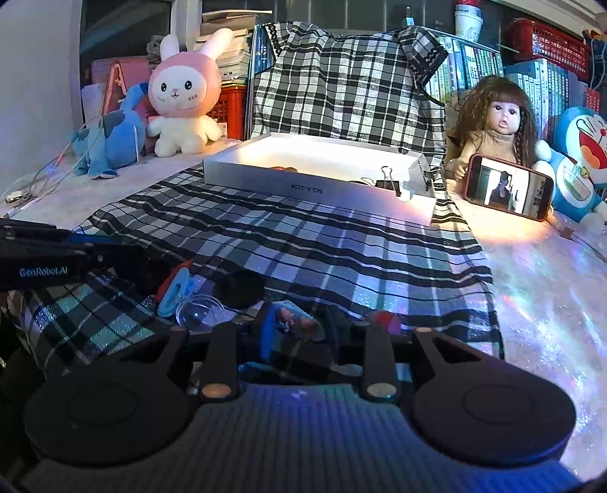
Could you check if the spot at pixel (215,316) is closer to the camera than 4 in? no
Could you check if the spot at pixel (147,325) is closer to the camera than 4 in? no
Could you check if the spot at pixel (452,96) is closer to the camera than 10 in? no
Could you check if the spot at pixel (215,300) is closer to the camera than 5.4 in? no
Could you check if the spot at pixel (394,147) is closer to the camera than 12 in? no
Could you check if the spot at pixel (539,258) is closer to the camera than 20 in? yes
